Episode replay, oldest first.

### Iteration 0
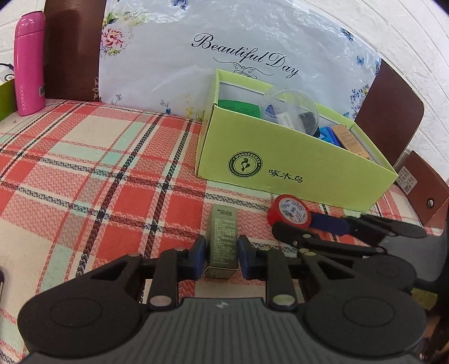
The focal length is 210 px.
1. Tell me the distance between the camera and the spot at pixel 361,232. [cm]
16.9 centimetres
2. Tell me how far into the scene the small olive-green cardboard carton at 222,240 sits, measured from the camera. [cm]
14.7 centimetres

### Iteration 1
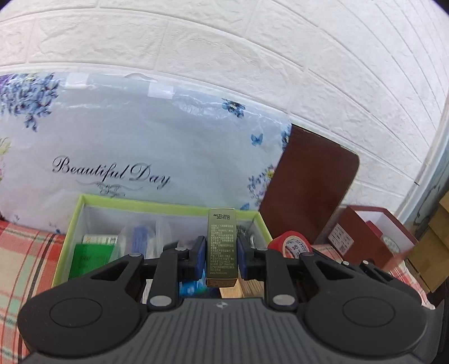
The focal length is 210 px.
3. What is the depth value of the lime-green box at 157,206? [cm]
28.3 centimetres
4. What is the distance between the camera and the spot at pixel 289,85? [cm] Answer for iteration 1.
26.6 centimetres
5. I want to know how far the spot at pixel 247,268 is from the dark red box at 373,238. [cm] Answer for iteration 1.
42.0 centimetres
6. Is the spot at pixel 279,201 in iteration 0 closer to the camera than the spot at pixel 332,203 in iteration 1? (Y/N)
Y
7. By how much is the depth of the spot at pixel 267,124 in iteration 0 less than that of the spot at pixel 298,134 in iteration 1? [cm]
11.1 centimetres
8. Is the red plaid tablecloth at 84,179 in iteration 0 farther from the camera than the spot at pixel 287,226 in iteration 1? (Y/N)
N
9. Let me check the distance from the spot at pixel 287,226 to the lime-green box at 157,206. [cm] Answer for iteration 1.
25.5 centimetres
